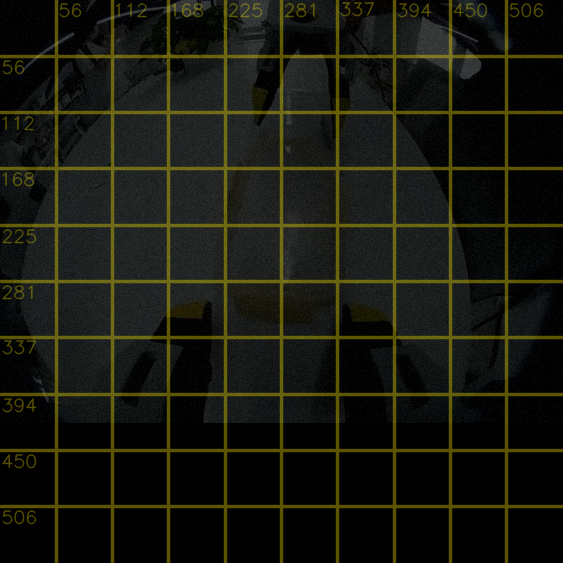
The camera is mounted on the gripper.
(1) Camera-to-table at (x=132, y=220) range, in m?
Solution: Somewhere near 0.184 m.
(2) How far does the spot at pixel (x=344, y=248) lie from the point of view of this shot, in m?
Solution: Roughly 0.162 m from the viewpoint.
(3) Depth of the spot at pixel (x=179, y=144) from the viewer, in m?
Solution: Somewhere near 0.250 m.
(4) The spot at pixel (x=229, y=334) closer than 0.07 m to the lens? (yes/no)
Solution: no
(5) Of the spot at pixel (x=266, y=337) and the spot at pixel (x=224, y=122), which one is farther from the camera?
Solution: The spot at pixel (x=224, y=122), by depth.
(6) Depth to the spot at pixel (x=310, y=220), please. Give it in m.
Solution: 0.177 m from the camera.
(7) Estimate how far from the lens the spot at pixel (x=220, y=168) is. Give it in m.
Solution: That's 0.216 m.
